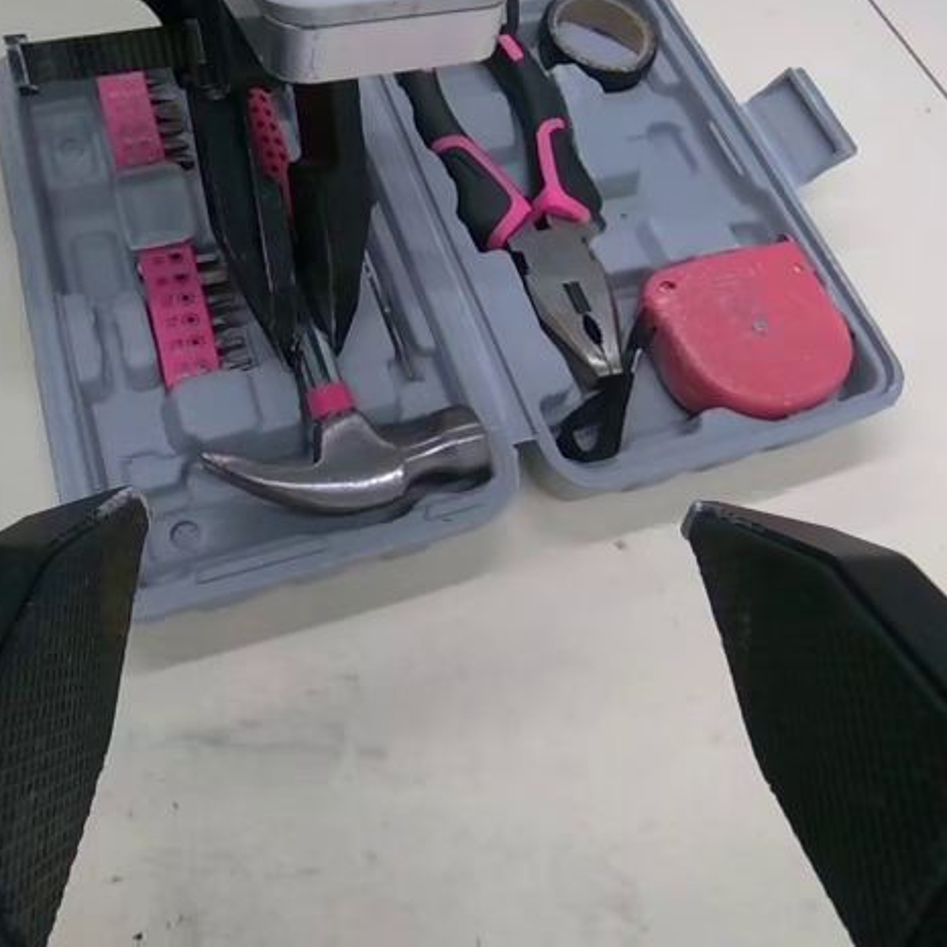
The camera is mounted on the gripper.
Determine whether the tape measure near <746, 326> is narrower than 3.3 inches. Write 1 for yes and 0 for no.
1
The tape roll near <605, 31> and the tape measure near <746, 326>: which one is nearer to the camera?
The tape measure.
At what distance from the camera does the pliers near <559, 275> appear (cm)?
About 24.7 centimeters.
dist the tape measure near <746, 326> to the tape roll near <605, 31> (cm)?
About 13.6 centimeters.
